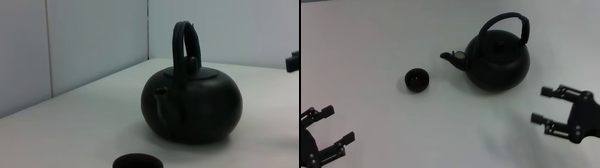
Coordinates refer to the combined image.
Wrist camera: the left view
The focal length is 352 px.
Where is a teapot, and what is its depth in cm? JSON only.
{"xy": [191, 100], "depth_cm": 42.9}
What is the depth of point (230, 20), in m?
0.871
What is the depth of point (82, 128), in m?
0.527
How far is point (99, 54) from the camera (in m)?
0.798
